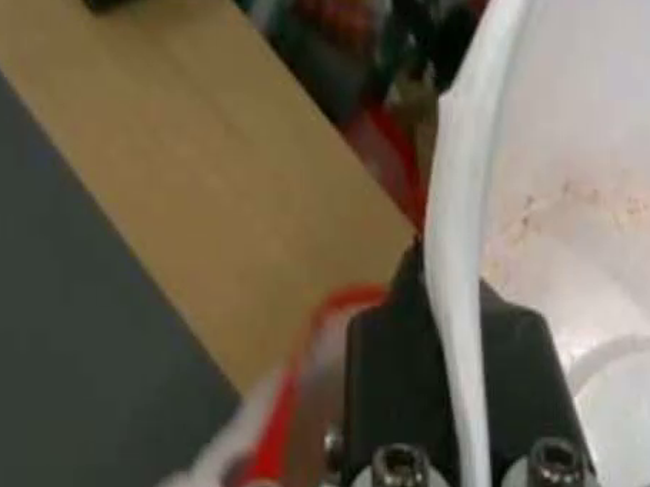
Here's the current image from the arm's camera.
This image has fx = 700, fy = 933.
The point at (x=275, y=312) lies at roughly 58.7 cm from the camera.
Comparing the point at (x=545, y=53) with the point at (x=222, y=94), the nearer to the camera is the point at (x=545, y=53).
From where the picture was taken, the point at (x=587, y=143) is about 18.8 cm away.
